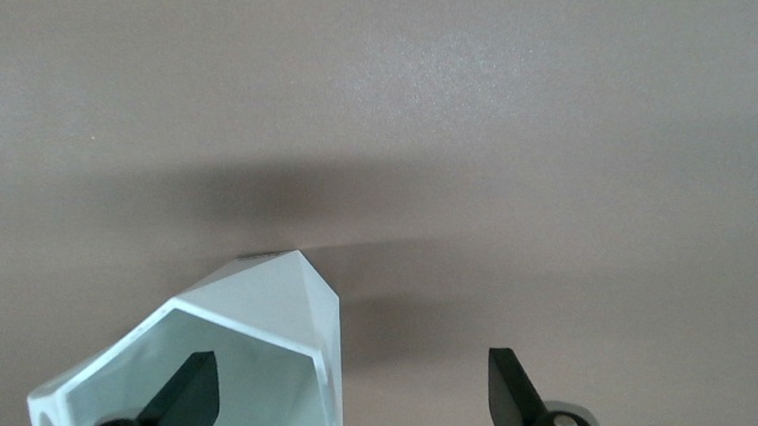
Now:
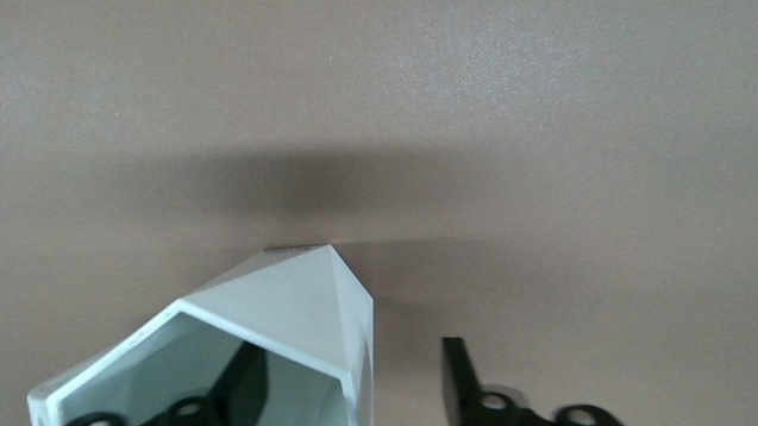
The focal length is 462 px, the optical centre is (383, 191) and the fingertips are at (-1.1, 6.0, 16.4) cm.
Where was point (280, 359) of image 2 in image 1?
[260, 351]
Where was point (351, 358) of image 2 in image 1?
[323, 349]
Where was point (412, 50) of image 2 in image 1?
[365, 74]
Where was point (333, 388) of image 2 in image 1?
[306, 378]
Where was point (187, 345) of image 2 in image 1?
[175, 342]
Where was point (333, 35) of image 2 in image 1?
[294, 61]
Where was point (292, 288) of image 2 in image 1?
[268, 287]
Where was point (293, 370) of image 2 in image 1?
[269, 364]
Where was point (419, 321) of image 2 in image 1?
[381, 315]
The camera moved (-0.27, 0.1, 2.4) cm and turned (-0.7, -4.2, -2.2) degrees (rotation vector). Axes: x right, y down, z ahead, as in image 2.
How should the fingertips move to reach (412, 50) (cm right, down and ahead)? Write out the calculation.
Match in image 1: (365, 74)
Lens distortion: small
Corrected for the turn = (365, 74) rotated by (0.7, 4.2, 2.2) degrees = (404, 68)
Shift in y = 68 - 50 = 18 px
Pixels from centre = 68 - 191 = -123 px
Depth = (focal length * move down - pixels from centre * move ahead) / shift = (462 * 0.1 - (-123) * 2.4) / 18 = (46.2 - (-295.2)) / 18 = 341.4 / 18 = 19.0 cm
Right of the camera = (x - centre x) * depth / focal length = (412 - 383) * 19.0 / 462 = 1.2 cm
Down from the camera = (y - centre y) * depth / focal length = (50 - 191) * 19.0 / 462 = -5.8 cm
From the fingertips = (right, down, depth) - fingertips = (1.2, -5.8, 19.0) - (-1.1, 6.0, 16.4) = (2.3, -11.8, 2.6) cm
Would closing now pinch that exact spot? no
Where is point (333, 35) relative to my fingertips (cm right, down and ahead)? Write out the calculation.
Match in image 1: (294, 61)
Lens distortion: small
Corrected for the turn = (294, 61) rotated by (0.7, 4.2, 2.2) degrees = (334, 54)
Shift in y = 54 - 35 = 19 px
Pixels from centre = 54 - 191 = -137 px
Depth = (focal length * move down - pixels from centre * move ahead) / shift = (462 * 0.1 - (-137) * 2.4) / 19 = (46.2 - (-328.8)) / 19 = 375 / 19 = 19.7 cm
Right of the camera = (x - centre x) * depth / focal length = (333 - 383) * 19.7 / 462 = -2.1 cm
Down from the camera = (y - centre y) * depth / focal length = (35 - 191) * 19.7 / 462 = -6.7 cm
From the fingertips = (right, down, depth) - fingertips = (-2.1, -6.7, 19.7) - (-1.1, 6.0, 16.4) = (-1.0, -12.7, 3.3) cm
Would closing now pinch that exact spot? no
